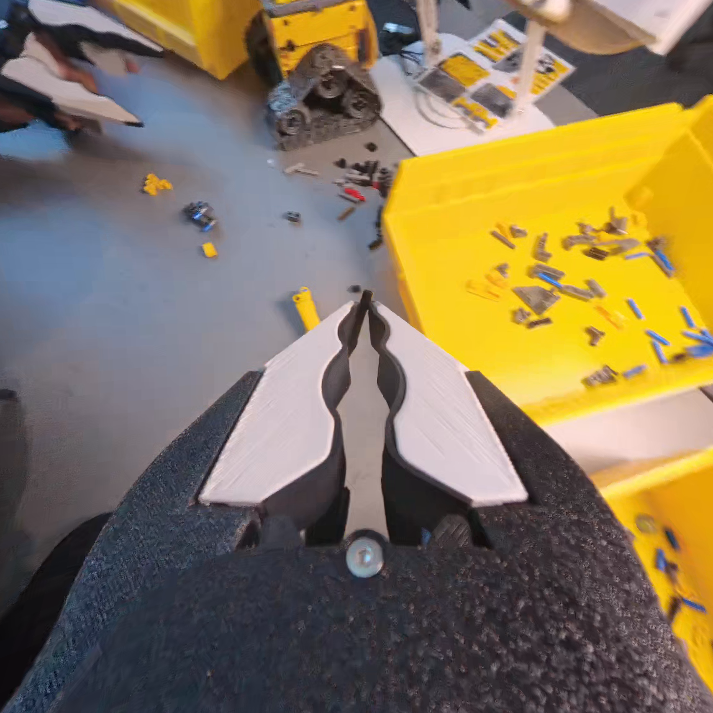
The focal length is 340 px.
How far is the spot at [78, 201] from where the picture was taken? Approximately 14.8 in.
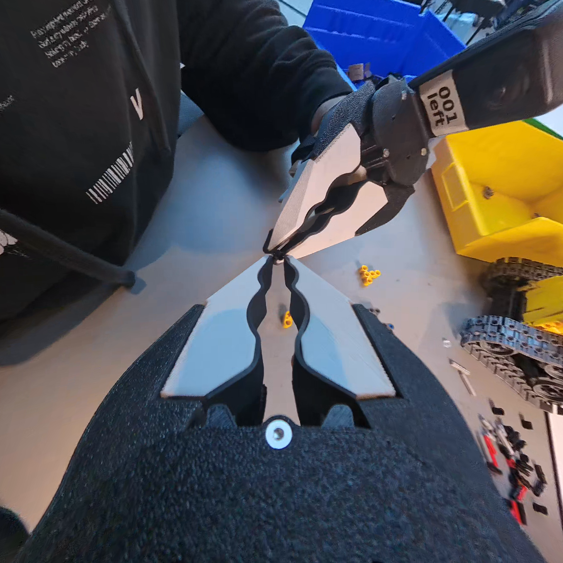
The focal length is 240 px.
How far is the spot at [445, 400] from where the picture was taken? Approximately 2.5 in.
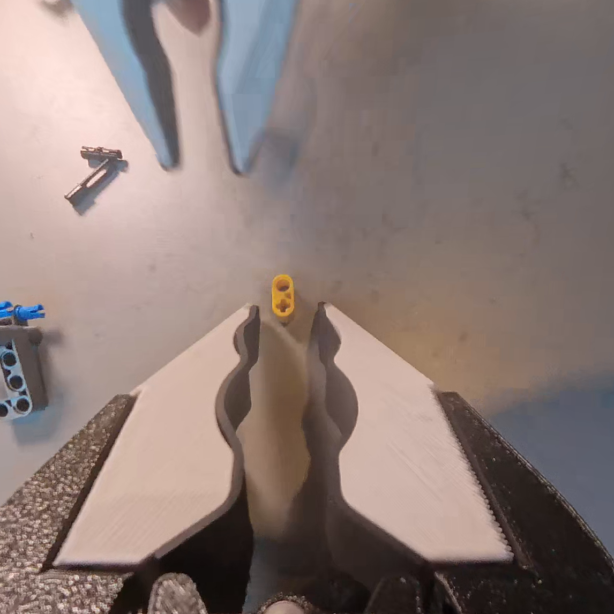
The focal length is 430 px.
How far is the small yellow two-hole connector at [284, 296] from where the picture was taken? Approximately 6.0 in.
